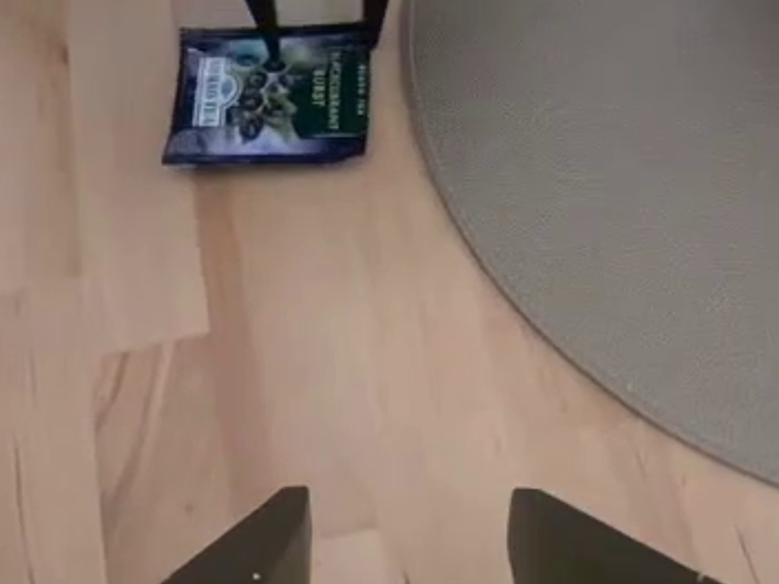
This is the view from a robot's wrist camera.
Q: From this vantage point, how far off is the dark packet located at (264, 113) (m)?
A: 0.273m
